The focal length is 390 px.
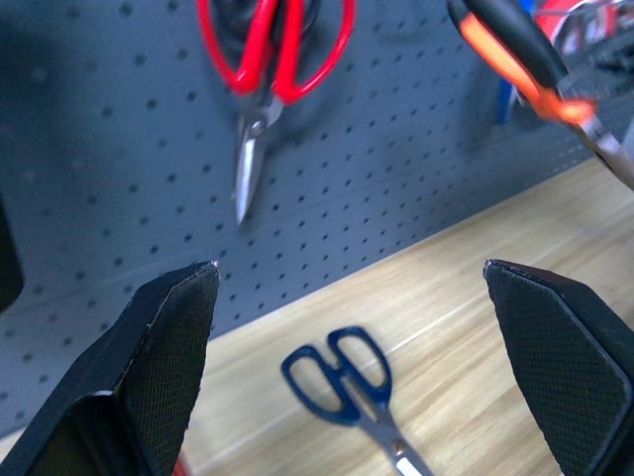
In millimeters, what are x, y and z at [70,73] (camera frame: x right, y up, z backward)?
(-128, 87, -200)

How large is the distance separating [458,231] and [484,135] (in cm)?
11.3

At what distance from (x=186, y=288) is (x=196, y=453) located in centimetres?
23.8

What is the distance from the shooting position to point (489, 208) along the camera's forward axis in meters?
0.499

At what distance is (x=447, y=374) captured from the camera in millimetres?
314

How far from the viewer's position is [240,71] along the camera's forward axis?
0.674ft

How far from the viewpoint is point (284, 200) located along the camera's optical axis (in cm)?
32.0

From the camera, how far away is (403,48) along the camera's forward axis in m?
0.306

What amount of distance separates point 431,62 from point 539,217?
10.40 inches

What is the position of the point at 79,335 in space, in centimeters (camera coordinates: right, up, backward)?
(-17.4, -6.9, -28.4)

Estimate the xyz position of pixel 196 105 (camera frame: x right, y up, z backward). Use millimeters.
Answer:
(-75, 85, -242)

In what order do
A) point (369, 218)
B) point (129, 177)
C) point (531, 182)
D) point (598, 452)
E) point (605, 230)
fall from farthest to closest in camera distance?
1. point (531, 182)
2. point (605, 230)
3. point (369, 218)
4. point (129, 177)
5. point (598, 452)

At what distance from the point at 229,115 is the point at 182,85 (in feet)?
0.112

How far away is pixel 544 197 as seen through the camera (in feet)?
1.695

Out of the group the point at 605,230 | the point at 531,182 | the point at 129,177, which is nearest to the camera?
the point at 129,177

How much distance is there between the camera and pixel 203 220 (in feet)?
0.944

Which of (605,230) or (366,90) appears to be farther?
(605,230)

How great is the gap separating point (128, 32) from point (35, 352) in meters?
0.225

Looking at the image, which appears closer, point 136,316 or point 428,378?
point 136,316

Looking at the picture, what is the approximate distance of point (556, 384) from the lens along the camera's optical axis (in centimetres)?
7.4

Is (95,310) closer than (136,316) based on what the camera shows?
No

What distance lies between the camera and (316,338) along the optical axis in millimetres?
346
